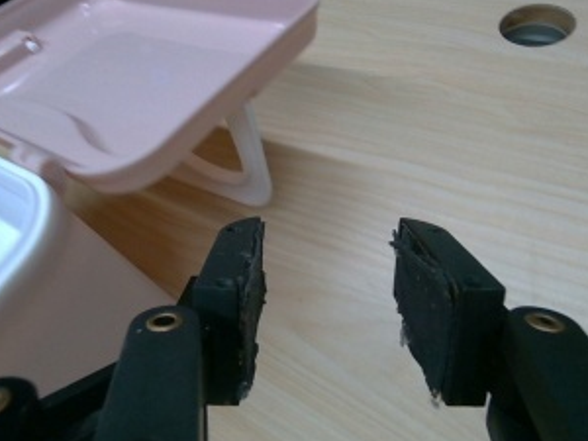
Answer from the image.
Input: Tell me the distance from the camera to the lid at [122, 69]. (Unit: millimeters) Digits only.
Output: 260
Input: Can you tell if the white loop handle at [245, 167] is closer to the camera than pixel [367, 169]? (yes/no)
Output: Yes.
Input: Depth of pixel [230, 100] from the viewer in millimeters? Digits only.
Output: 189
